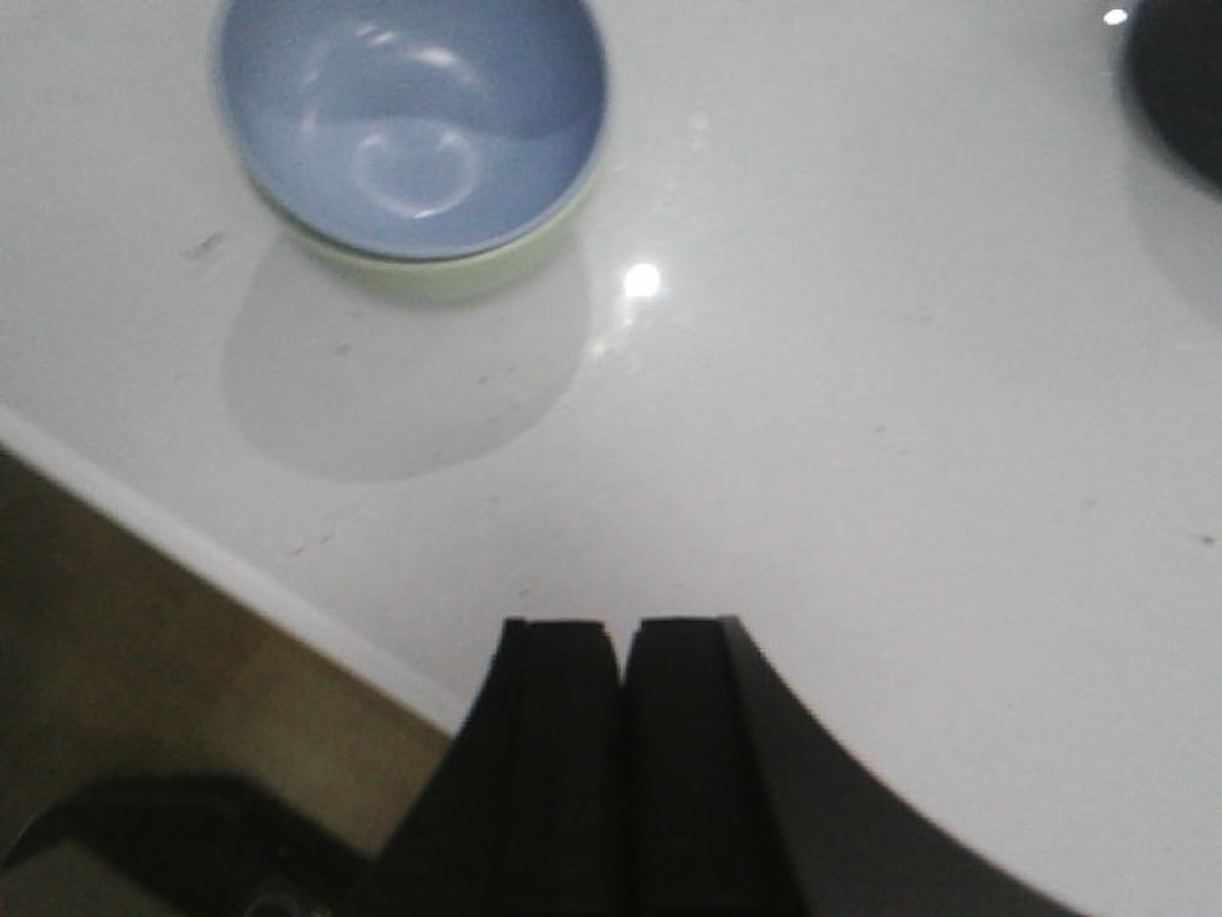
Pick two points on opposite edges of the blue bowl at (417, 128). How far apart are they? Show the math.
Real size: about 12.7 cm
Opposite edges: (230, 129), (602, 129)
Apparent size = 602 - 230 = 372 px
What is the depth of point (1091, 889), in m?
0.302
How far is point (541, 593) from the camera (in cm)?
33.2
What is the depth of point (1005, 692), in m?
0.325
